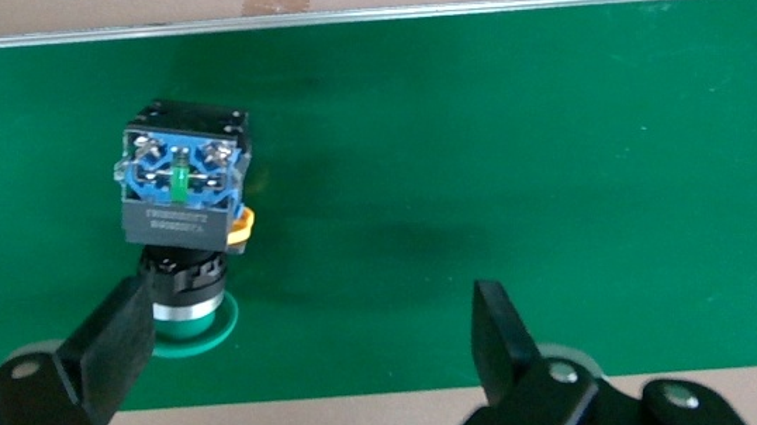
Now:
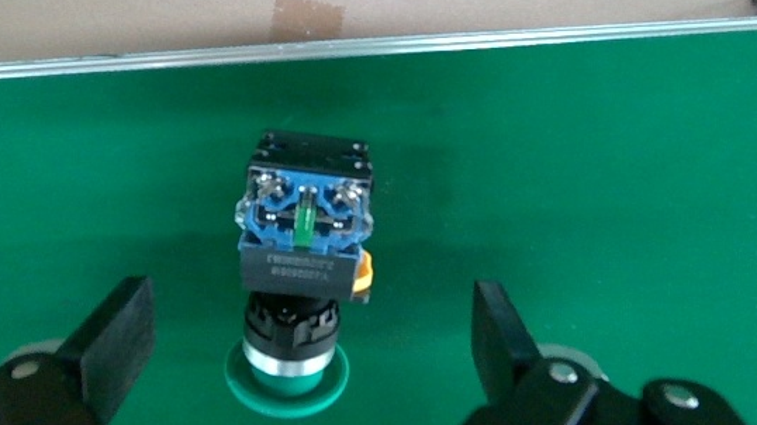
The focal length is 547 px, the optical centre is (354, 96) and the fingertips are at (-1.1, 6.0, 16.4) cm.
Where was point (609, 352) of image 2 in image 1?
[566, 320]
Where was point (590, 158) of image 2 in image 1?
[533, 120]
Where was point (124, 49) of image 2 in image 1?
[101, 24]
